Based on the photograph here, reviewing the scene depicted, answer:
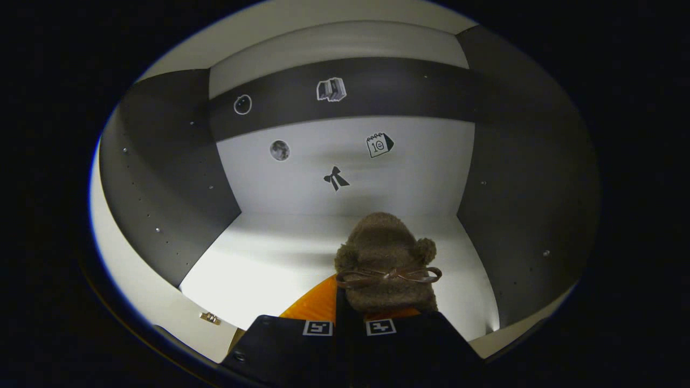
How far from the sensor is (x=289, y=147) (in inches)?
10.81

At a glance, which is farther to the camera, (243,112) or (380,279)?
(243,112)

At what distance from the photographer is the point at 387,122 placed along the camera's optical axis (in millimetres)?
233

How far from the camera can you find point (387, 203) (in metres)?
0.310

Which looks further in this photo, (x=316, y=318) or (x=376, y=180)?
(x=376, y=180)

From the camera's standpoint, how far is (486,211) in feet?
0.639

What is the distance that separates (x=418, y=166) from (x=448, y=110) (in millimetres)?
120

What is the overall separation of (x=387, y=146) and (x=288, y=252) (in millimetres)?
249

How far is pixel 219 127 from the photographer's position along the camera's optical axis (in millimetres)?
258

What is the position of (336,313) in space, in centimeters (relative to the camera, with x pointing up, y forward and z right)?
(-7.3, 7.6, -0.5)

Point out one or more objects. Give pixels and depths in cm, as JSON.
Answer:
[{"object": "brown fuzzy slipper", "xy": [384, 264], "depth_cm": 11.3}]

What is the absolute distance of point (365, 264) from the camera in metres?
0.116

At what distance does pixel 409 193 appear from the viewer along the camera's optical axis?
0.960 ft

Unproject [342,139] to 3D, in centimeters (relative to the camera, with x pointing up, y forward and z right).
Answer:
(10.5, 25.7, -0.7)

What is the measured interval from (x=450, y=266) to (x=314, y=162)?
0.944ft

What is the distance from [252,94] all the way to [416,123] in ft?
0.938

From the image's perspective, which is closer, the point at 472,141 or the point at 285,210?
the point at 472,141

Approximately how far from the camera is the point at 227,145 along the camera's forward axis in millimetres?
282
